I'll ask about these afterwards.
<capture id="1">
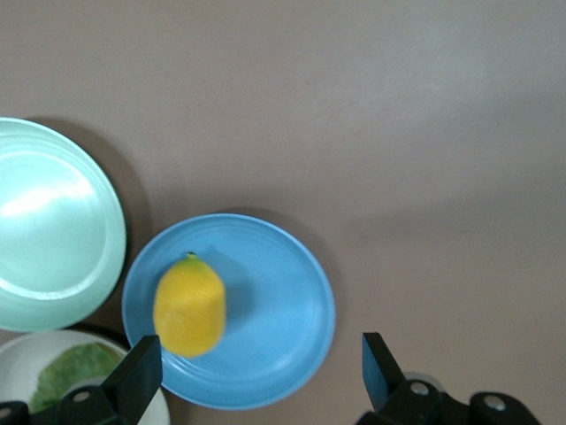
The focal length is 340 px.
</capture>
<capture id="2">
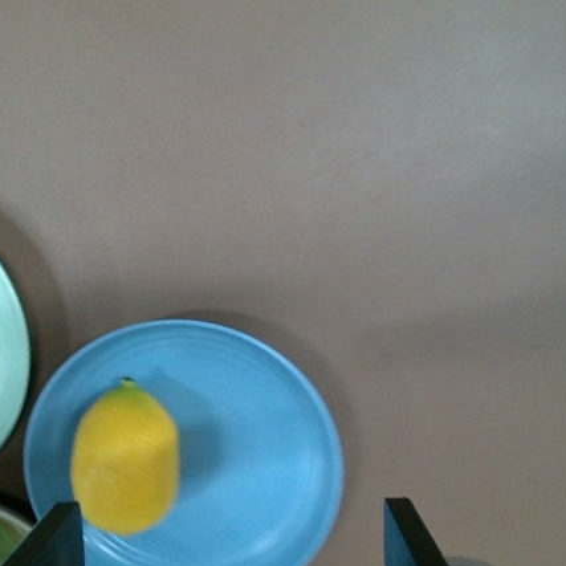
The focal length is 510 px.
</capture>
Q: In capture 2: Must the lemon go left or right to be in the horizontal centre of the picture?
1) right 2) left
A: 1
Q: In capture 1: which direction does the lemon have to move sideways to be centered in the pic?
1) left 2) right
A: 2
